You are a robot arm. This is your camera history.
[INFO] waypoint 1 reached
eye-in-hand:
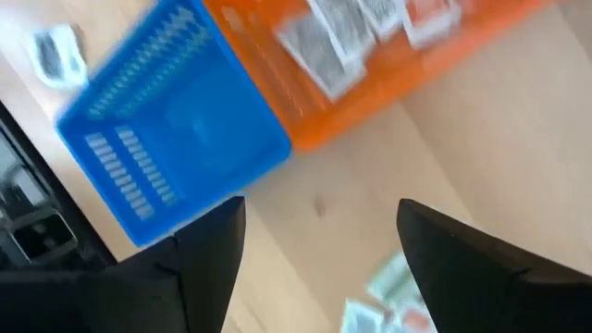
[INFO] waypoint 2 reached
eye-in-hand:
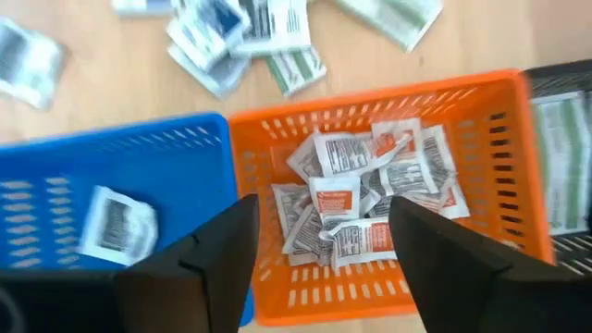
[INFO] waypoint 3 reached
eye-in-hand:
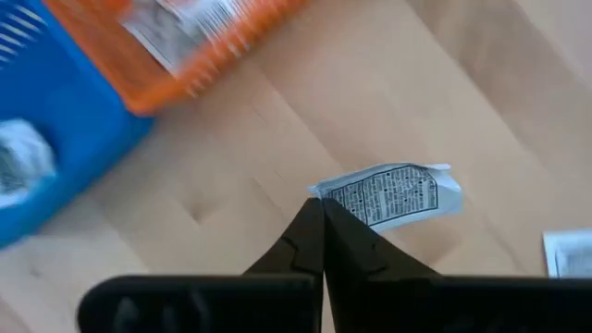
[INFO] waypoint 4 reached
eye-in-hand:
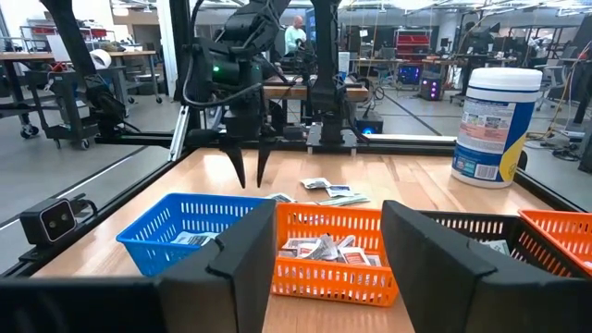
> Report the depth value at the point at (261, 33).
0.440 m
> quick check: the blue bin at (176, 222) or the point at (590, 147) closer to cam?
The blue bin at (176, 222)
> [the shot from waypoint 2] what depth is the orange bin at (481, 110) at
0.170 m
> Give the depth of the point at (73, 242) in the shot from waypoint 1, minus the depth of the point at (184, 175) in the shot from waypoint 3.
0.108 m
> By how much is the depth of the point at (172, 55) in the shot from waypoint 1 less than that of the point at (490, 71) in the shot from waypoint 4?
0.295 m
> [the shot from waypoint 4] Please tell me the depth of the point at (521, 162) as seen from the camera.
0.605 m
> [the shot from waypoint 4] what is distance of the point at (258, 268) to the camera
0.079 m
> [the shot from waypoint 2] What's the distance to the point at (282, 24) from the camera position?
0.205 m
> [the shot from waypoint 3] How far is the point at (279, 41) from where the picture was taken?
0.186 m
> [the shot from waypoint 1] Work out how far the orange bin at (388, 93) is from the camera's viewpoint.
0.153 m
